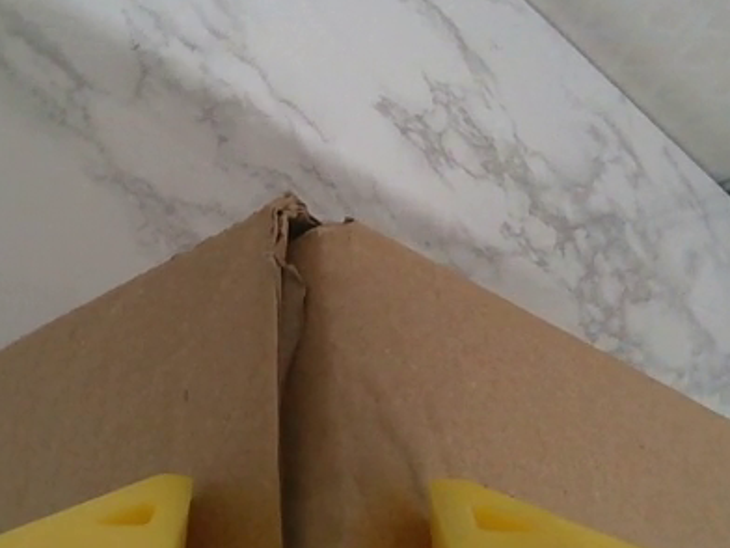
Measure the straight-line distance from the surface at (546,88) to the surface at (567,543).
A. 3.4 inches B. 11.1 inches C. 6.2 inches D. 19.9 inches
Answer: D. 19.9 inches
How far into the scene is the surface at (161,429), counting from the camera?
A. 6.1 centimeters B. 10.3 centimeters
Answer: B. 10.3 centimeters
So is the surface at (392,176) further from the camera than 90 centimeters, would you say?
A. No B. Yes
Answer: A. No
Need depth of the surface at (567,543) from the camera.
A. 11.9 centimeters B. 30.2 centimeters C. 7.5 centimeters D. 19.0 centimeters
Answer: C. 7.5 centimeters
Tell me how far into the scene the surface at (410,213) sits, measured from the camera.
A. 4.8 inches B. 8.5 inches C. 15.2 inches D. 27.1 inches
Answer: C. 15.2 inches
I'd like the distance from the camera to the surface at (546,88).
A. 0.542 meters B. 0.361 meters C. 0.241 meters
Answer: A. 0.542 meters
